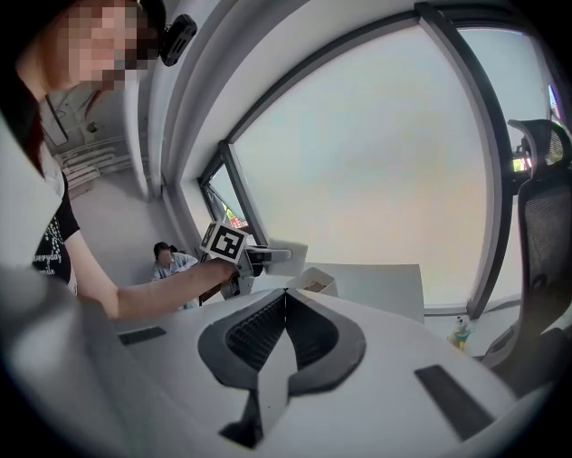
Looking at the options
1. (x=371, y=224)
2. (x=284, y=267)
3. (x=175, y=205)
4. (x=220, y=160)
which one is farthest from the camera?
(x=175, y=205)

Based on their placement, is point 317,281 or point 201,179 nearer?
point 317,281

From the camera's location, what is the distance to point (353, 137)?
551mm

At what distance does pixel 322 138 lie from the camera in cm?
64.5

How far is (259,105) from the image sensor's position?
0.69m

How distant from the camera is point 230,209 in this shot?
1754 millimetres

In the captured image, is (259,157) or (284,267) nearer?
(284,267)

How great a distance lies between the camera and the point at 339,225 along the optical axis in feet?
2.62

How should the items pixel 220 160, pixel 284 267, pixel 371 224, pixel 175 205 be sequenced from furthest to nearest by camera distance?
pixel 175 205 → pixel 220 160 → pixel 371 224 → pixel 284 267

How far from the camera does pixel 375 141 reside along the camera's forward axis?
1.646ft

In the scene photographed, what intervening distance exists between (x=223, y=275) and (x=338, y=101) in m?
0.86

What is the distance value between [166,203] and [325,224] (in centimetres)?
233.3

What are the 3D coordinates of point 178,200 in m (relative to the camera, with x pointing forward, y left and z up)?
(1.831, 1.711, 0.445)

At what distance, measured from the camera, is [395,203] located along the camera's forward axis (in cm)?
55.6

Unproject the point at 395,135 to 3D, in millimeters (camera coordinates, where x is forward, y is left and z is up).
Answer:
(432, -487, 411)

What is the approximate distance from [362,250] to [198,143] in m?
1.41

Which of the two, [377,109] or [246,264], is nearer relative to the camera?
[246,264]

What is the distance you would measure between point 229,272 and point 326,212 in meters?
0.69

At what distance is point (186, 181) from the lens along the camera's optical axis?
1489 mm

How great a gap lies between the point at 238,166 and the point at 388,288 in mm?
1286

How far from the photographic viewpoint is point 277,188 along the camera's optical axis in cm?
98.7

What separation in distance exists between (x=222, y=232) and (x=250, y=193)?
3.292ft

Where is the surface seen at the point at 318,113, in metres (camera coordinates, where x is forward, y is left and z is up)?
(0.590, -0.173, 0.618)
